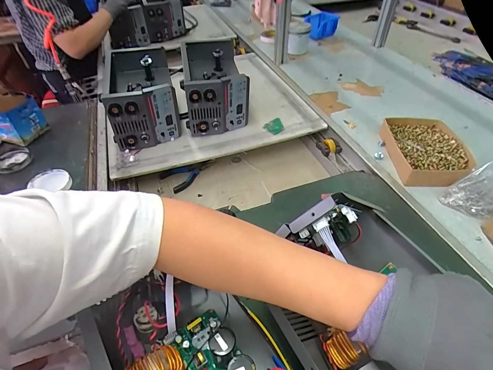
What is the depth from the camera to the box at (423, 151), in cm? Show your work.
Edge pixels: (387, 151), (471, 152)
Actual size parallel to the image plane ≈ 20.8 cm
Size in pixels = √((471 - 387)² + (152 - 151)²) = 84 px
Focal length ≈ 290 px
Distance = focal length × actual size / size in pixels = 290 × 20.8 / 84 = 71.8 cm
